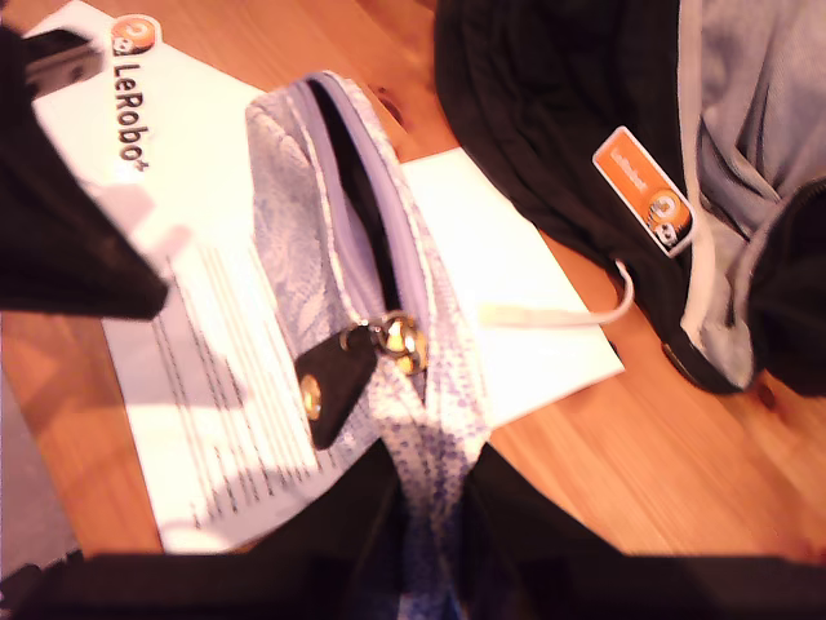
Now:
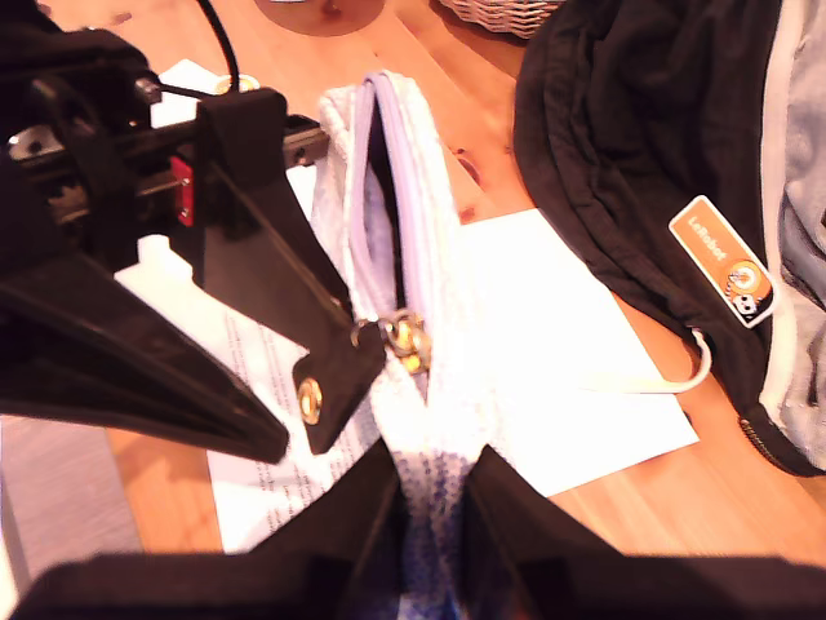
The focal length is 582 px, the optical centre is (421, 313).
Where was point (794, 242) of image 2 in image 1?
[711, 168]
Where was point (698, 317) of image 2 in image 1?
[621, 247]
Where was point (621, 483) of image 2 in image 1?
[552, 415]
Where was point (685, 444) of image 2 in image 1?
[612, 374]
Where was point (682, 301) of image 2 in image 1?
[605, 233]
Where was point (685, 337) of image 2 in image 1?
[609, 268]
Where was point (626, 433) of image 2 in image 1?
[555, 366]
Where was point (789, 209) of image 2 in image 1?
[705, 136]
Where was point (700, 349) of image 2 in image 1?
[623, 279]
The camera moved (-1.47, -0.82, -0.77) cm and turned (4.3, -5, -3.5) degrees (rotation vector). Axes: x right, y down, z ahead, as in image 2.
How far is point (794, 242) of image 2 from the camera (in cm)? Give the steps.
Same point in image 1: (711, 168)
Lens distortion: small
Corrected for the turn = (711, 168) rotated by (-4.3, 5, 3.5) degrees = (780, 228)
Parallax in x = 780 − 794 = -14 px
Pixels from centre = 780 − 421 = 359 px
Depth = (focal length × move right − pixels from centre × move ahead) / parallax = (582 × (-1.47) − 359 × (-0.77)) / (-14) = (-855.54 − (-276.43)) / (-14) = -579.11 / (-14) = 41.4 cm
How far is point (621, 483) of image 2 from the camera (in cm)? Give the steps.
Same point in image 1: (552, 415)
Lens distortion: small
Corrected for the turn = (552, 415) rotated by (-4.3, 5, 3.5) degrees = (601, 473)
Parallax in x = 601 − 621 = -20 px
Pixels from centre = 601 − 421 = 180 px
Depth = (focal length × move right − pixels from centre × move ahead) / parallax = (582 × (-1.47) − 180 × (-0.77)) / (-20) = (-855.54 − (-138.6)) / (-20) = -716.94 / (-20) = 35.8 cm
